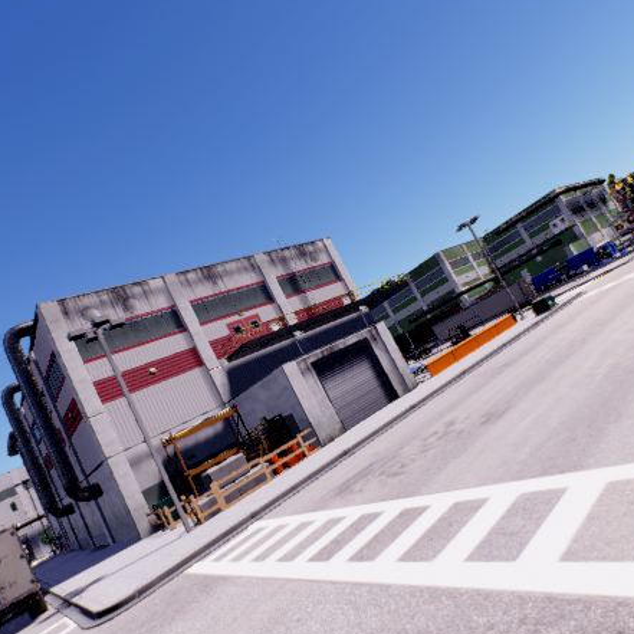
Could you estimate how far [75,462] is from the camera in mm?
32129

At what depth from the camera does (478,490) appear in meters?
8.48

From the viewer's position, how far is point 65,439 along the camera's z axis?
106 ft

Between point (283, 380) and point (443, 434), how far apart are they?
39.8 feet

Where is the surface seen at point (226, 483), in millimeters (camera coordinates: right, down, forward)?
(-4198, 7724, 20805)

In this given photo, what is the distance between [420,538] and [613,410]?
4.67 m

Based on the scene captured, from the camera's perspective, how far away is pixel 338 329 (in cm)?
3943

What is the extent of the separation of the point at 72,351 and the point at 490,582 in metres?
27.1

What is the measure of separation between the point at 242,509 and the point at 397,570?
12.3 metres

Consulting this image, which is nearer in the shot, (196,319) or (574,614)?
(574,614)

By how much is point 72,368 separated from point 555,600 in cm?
2754

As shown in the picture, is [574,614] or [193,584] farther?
[193,584]

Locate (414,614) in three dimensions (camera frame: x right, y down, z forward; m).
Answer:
(1.20, 3.71, 5.61)

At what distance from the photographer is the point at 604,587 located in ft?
14.7

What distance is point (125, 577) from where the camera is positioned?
16.4m

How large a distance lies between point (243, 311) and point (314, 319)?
5458 millimetres

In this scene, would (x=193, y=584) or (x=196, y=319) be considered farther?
(x=196, y=319)

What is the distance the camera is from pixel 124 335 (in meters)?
29.3

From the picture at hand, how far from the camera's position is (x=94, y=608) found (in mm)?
13736

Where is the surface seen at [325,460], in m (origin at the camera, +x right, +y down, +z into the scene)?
(0.33, 6.17, 19.36)

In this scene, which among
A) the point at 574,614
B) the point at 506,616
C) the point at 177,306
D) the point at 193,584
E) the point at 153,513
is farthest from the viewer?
the point at 177,306

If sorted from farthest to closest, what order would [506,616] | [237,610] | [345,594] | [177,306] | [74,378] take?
[177,306] → [74,378] → [237,610] → [345,594] → [506,616]

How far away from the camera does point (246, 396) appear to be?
94.3 ft
